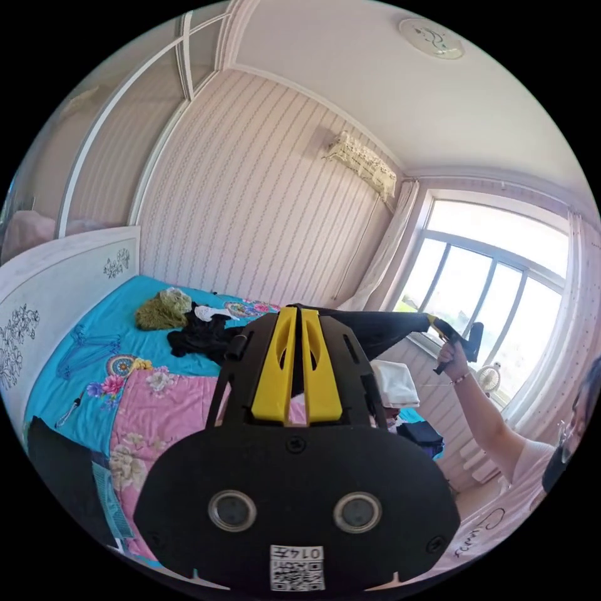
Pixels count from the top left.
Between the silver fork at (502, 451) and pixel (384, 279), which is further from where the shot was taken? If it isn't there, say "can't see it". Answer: can't see it
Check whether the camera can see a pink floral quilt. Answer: yes
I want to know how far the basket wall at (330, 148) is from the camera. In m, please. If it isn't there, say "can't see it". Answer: can't see it
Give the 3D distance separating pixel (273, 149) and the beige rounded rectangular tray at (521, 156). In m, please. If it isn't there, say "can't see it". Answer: can't see it
